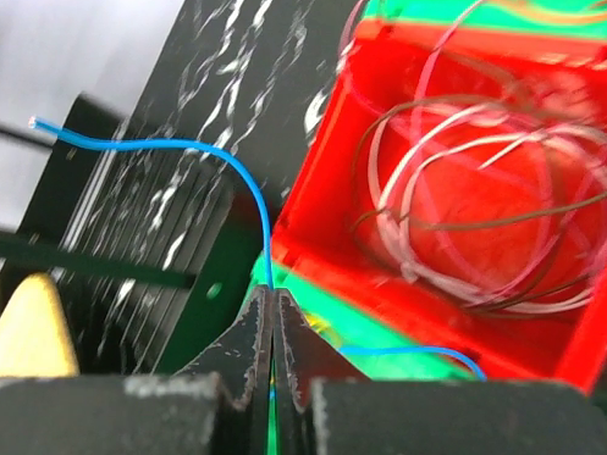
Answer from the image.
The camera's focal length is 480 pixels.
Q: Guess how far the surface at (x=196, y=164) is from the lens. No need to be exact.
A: 40 cm.
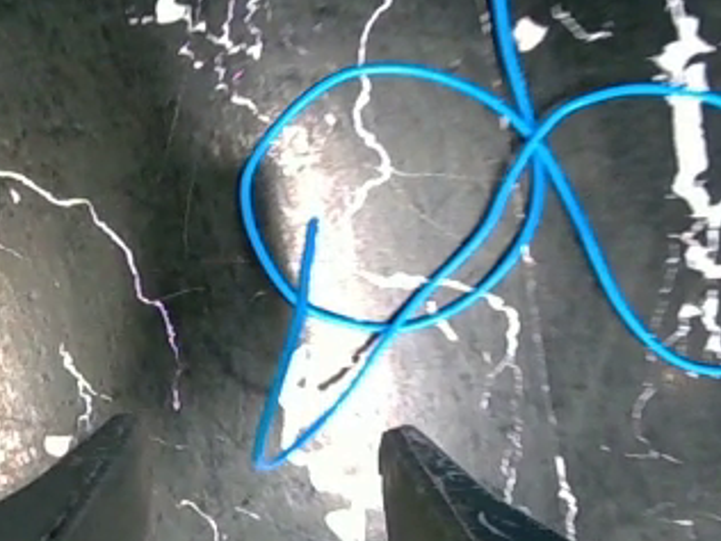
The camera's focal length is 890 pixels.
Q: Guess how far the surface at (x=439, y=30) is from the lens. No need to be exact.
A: 19 cm.
